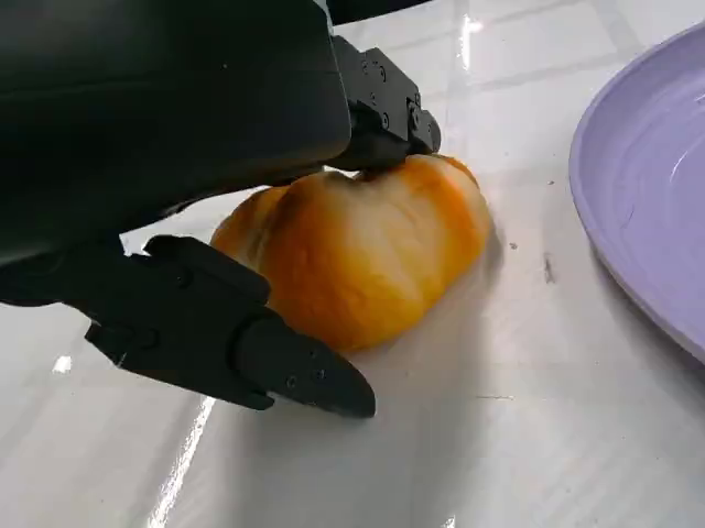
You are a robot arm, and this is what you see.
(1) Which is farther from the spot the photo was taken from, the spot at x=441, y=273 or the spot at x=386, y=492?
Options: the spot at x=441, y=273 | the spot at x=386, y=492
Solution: the spot at x=441, y=273
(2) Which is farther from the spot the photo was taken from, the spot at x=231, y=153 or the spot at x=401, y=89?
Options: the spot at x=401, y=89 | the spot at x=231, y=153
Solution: the spot at x=401, y=89
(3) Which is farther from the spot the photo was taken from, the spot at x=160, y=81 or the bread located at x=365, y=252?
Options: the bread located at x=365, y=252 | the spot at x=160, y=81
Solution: the bread located at x=365, y=252
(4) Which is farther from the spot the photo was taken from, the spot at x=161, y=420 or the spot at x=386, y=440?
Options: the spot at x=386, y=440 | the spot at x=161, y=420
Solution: the spot at x=161, y=420
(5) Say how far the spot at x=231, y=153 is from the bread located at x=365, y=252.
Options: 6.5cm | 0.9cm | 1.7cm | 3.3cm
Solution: 6.5cm
